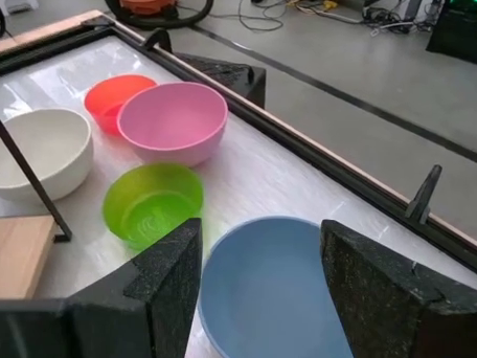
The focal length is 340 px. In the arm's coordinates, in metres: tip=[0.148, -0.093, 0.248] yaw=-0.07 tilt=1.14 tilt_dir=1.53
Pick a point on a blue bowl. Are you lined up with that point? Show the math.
Blue bowl: at (270, 284)
Going straight down, the gripper lands: below the image
Gap right in the image ≈ 0.014 m
Gap up in the image ≈ 0.100 m
Image right, in the arm's axes = (cos(yaw), sin(yaw)) = (cos(-0.07), sin(-0.07)) = (0.998, -0.070)
Image up, in the arm's axes = (-sin(yaw), cos(yaw)) = (0.070, 0.998)
Move = gap right × image right + gap up × image up = 0.014 × (0.998, -0.070) + 0.100 × (0.070, 0.998) = (0.021, 0.099) m
New position = tip + move = (0.148, -0.093) + (0.021, 0.099) = (0.169, 0.006) m
Distance to move = √(0.021² + 0.099²) = 0.101 m
Lined up (within 0.02 m)? 0.101 ≥ 0.02, so no
